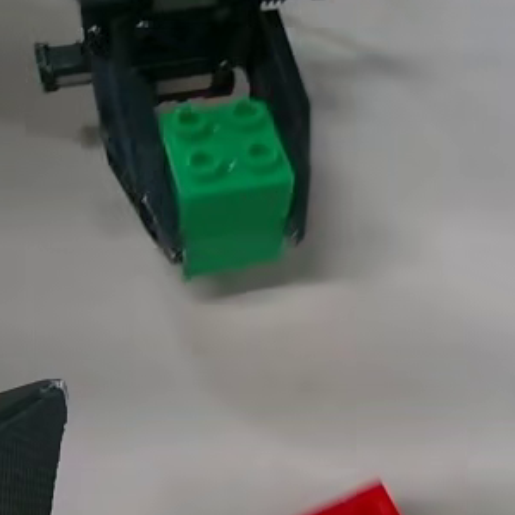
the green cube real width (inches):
1.3
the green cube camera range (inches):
7.2
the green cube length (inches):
1.9
